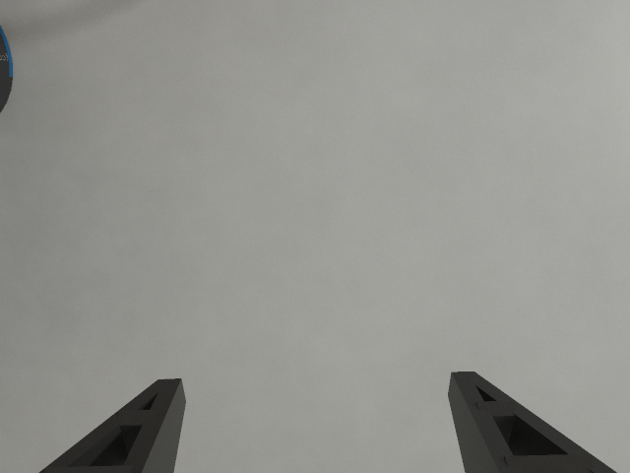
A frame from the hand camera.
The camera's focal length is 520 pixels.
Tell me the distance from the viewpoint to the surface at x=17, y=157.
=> 28.5 cm.
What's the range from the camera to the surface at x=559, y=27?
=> 23.6 cm.
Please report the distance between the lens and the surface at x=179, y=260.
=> 29.0 cm.
